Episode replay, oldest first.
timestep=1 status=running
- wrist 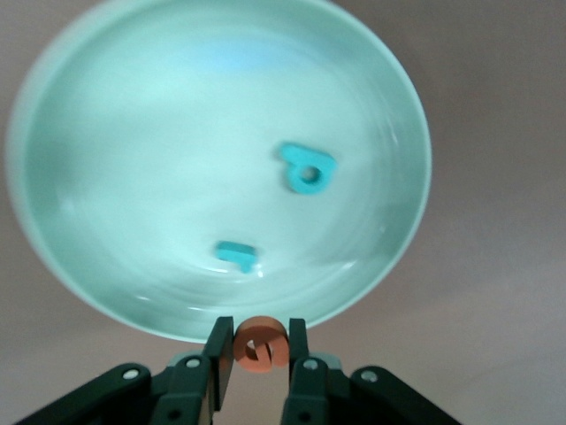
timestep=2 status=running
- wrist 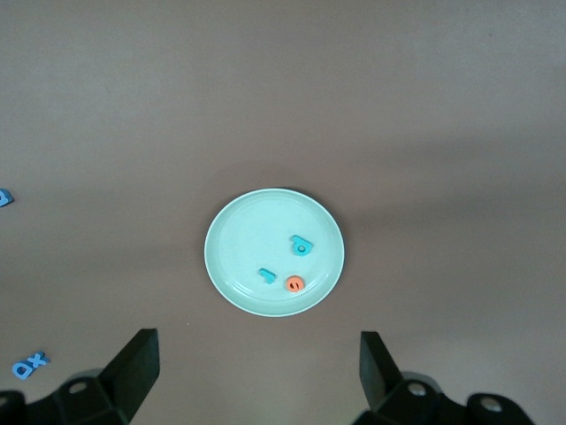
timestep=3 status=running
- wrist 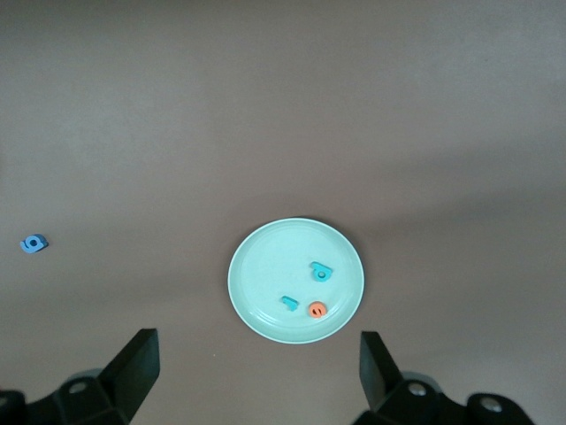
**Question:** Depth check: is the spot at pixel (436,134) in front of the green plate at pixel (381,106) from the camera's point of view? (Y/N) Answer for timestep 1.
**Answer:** N.

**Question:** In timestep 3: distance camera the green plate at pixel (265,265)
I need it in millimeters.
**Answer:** Estimated at 515 mm.

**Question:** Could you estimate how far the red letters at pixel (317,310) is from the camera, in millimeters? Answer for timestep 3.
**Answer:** 524 mm or so.

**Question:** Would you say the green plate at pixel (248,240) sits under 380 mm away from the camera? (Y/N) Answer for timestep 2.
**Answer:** N.

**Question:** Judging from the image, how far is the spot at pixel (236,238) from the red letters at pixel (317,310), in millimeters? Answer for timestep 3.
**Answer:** I get 166 mm.

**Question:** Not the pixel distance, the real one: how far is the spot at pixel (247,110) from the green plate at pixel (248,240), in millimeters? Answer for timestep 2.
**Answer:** It's about 182 mm.

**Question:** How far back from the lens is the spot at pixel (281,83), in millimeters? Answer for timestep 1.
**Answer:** It's 162 mm away.

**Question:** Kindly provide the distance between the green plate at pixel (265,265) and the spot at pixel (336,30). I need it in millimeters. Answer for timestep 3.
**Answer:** Roughly 338 mm.

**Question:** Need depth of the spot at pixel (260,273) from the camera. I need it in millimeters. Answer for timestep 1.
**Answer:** Close to 223 mm.

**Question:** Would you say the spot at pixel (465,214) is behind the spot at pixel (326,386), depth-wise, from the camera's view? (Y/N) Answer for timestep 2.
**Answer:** N.

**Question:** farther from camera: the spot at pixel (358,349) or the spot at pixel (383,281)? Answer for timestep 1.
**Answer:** That's the spot at pixel (358,349).

